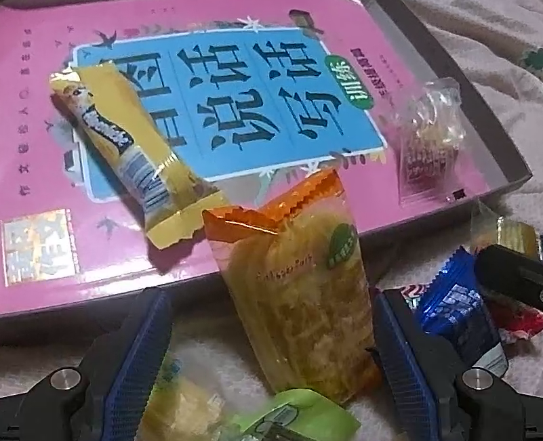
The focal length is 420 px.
The surface at 541,257 is less than 400 millimeters from camera, true? (yes/no) yes
Quick one: the surface at 541,22 nearer the lens than the surface at 326,42? (yes/no) no
Find the distance between the surface at 328,303 and the camera. Answer in millimetres. A rough figure will do. Leave out the unit. 139
What's the distance from my viewpoint to the surface at 266,378 (millimetres)? A rough figure will do. Leave out the unit. 164
What distance is the surface at 487,422 from the camera at (millimetres)? A rough figure will do. Leave out the unit. 64
